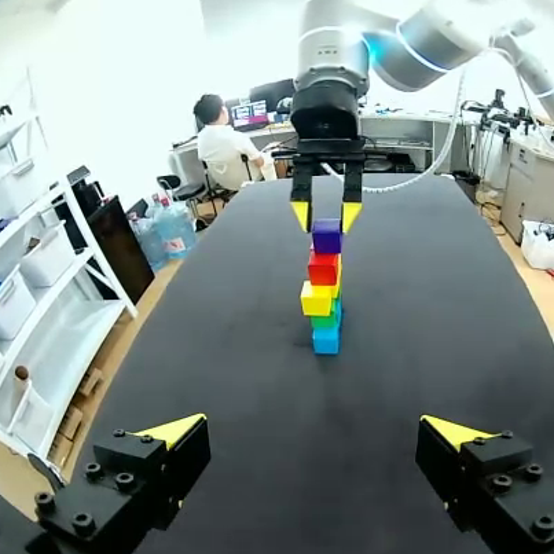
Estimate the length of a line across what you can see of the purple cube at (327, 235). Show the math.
Physical span ≈ 4.0 cm
Opposite edges: (327, 219), (327, 253)
Apparent span = 253 - 219 = 34 px
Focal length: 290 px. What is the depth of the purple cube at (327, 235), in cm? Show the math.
Depth = focal length * physical span / apparent span = 290 * 4.0 / 34 = 34.1 cm
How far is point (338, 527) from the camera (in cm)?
22.3
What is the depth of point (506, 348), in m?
0.34
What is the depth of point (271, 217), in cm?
68.1
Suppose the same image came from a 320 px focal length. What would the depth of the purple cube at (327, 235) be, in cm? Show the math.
Depth = focal length * physical span / apparent span = 320 * 4.0 / 34 = 37.6 cm
